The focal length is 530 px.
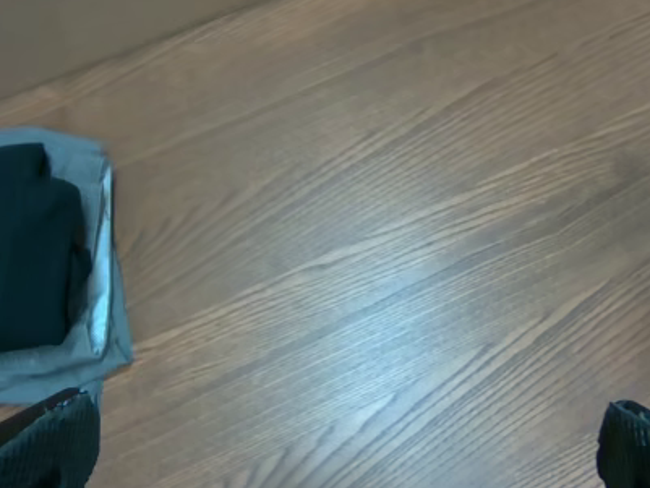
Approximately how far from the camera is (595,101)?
64.0 centimetres

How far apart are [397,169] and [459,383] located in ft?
0.82

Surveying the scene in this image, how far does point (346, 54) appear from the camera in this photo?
0.68 meters

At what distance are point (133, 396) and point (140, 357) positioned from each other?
3.9cm

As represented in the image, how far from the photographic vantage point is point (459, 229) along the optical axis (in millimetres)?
587

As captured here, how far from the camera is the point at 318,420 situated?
1.711ft

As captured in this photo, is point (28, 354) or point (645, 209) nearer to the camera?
point (28, 354)

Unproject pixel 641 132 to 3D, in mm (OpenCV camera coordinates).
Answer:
(389, -137, 621)

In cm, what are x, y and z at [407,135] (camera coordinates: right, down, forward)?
(10.1, -13.2, 63.5)

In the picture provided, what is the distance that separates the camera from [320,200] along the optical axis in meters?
0.61

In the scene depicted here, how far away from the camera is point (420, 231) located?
1.931 ft

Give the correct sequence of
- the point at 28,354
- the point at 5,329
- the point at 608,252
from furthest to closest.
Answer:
1. the point at 608,252
2. the point at 28,354
3. the point at 5,329

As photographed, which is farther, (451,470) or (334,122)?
(334,122)

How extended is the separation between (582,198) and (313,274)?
0.32 meters

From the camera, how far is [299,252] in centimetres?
58.7

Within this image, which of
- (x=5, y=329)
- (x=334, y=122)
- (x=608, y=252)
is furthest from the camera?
(x=334, y=122)

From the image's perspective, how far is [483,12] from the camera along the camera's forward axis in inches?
27.55

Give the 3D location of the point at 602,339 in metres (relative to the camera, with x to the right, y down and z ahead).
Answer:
(0.289, 0.100, 0.535)

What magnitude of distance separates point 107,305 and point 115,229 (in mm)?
100

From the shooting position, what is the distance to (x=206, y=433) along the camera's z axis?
20.59 inches

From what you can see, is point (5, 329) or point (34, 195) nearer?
point (5, 329)

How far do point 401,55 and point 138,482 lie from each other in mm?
571

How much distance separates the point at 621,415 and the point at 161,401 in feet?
1.69
